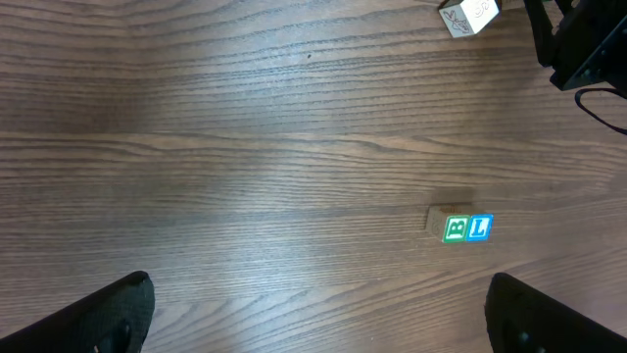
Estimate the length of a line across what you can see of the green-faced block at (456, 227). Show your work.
Actual span ≈ 2.8 cm
Edge pixels: (454, 241), (459, 215)
Apparent span = √((459 − 454)² + (241 − 215)²) = 26 px
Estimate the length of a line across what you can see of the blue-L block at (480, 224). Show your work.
Actual span ≈ 2.9 cm
Edge pixels: (477, 240), (483, 214)
Apparent span = √((483 − 477)² + (240 − 214)²) = 27 px
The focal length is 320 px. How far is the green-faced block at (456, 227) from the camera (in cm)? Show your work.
Depth = focal length × actual span / apparent span = 320 × 2.8 / 26 = 34.5 cm
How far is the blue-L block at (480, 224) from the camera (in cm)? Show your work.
Depth = focal length × actual span / apparent span = 320 × 2.9 / 27 = 34.4 cm
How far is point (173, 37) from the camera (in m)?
0.233
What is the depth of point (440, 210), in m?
0.347
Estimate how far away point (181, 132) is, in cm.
25.3
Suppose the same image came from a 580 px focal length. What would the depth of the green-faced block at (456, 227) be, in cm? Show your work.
Depth = focal length × actual span / apparent span = 580 × 2.8 / 26 = 62.5 cm
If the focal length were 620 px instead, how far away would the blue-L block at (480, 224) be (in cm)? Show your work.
Depth = focal length × actual span / apparent span = 620 × 2.9 / 27 = 66.6 cm
